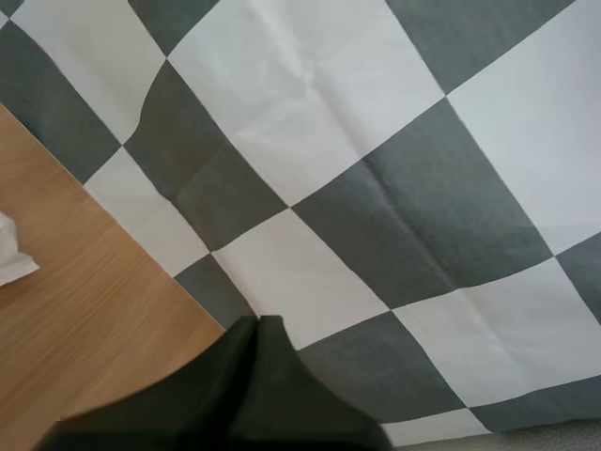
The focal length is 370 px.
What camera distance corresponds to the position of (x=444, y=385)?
41.2 cm

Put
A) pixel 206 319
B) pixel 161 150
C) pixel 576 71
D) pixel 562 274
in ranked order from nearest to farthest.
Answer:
pixel 576 71 < pixel 562 274 < pixel 161 150 < pixel 206 319

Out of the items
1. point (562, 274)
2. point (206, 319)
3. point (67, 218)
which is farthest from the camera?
point (206, 319)

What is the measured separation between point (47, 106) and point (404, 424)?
572 millimetres

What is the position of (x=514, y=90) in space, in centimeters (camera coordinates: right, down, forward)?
(15.4, -10.1, 26.2)

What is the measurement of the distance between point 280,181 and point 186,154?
0.102 metres

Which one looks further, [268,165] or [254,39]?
[268,165]

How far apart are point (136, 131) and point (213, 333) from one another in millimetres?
279

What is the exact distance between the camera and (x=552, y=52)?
248 mm

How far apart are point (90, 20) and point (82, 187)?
0.641 ft

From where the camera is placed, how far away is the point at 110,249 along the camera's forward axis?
17.34 inches

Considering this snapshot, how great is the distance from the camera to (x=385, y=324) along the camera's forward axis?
393mm

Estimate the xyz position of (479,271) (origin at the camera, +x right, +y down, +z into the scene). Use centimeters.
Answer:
(15.6, 3.7, 32.1)

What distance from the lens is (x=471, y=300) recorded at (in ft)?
1.125

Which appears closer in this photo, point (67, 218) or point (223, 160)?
point (223, 160)

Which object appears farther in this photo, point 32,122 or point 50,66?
point 32,122

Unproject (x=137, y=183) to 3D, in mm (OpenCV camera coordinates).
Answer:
(-191, -53, 420)

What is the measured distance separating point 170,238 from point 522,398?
1.450 ft

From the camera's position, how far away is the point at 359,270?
0.358m

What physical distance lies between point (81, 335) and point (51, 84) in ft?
0.885

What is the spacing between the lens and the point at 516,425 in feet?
1.371

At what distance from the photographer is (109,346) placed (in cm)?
39.2

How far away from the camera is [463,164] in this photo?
0.935 feet
